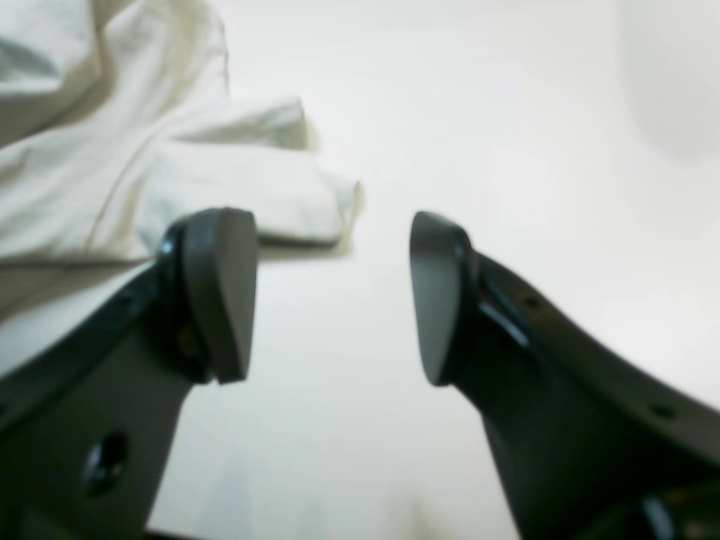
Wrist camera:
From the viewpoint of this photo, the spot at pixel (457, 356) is 3.5 inches away.
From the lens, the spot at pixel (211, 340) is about 3.3 inches away.
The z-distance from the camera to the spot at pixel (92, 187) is 9.7 inches.
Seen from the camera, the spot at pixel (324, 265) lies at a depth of 9.5 inches.
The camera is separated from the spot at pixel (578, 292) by 9.6 inches.
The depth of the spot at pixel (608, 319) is 9.4 inches.
